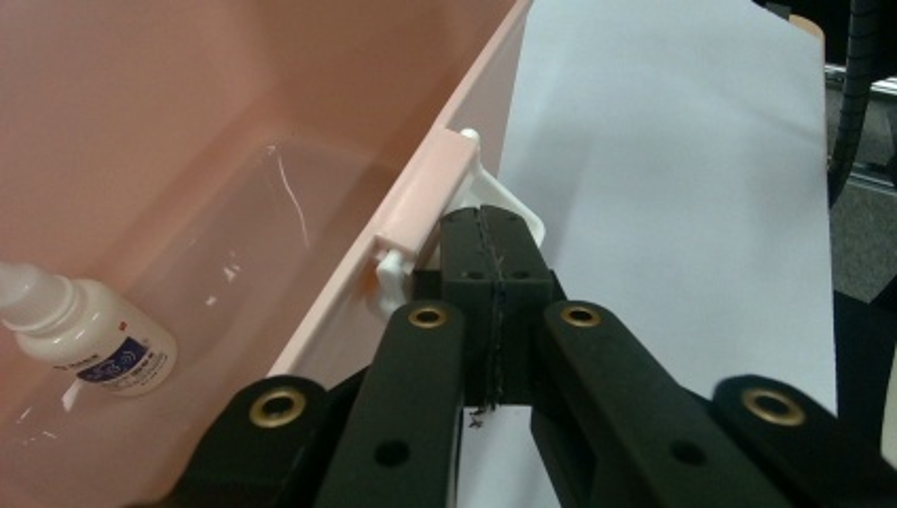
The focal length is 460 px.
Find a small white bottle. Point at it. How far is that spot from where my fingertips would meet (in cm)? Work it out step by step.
Where the fingertips would meet: at (468, 234), depth ≈ 10.8 cm
Small white bottle: at (85, 333), depth ≈ 15.3 cm
Forward = object depth − fingertip depth = 15.3 − 10.8 = 4.5 cm
Right of the fingertips ≈ -12.7 cm
Down from the fingertips ≈ 3.1 cm
Distance = √(forward² + right² + down²) = √(4.5² + (-12.7)² + 3.1²) = 13.8 cm
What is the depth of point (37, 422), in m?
0.19
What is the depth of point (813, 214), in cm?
25.1
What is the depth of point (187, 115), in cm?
22.2
